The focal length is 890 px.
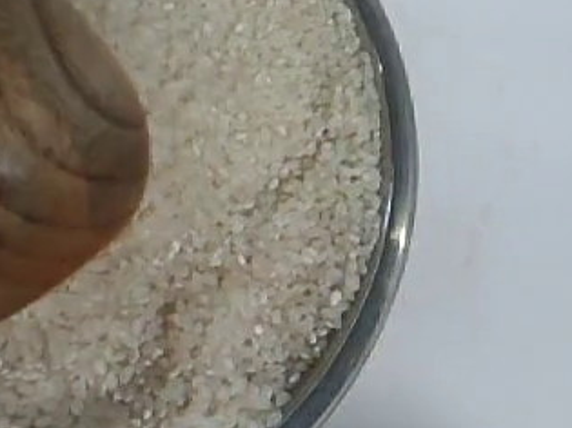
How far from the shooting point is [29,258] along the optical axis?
172 millimetres

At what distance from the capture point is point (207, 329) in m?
0.235

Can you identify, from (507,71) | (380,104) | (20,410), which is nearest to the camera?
(20,410)

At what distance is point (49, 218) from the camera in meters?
0.170

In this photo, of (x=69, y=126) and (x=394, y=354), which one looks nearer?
(x=69, y=126)

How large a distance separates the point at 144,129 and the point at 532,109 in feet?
0.598

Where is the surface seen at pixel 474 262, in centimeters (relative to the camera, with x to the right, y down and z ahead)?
(6.3, 1.6, 30.3)

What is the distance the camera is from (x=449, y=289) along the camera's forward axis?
11.70 inches

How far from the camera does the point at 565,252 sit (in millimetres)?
316

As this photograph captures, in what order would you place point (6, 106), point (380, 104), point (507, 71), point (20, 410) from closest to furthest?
1. point (6, 106)
2. point (20, 410)
3. point (380, 104)
4. point (507, 71)

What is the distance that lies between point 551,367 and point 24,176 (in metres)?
0.200

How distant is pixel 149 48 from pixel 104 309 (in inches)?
2.92

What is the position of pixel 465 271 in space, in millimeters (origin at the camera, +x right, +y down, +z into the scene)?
(59, 18, 301)

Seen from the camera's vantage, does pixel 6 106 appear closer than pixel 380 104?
Yes

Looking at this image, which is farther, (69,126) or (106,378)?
(106,378)

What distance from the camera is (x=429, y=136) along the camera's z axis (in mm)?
309

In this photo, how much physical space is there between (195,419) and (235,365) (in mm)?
18

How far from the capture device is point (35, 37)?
6.64 inches

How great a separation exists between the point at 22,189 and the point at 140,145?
3.1 centimetres

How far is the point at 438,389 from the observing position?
0.287 m

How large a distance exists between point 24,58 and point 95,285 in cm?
7.9

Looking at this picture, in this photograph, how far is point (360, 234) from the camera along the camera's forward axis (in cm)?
25.4

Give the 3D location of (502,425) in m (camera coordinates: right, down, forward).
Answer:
(0.067, 0.065, 0.291)
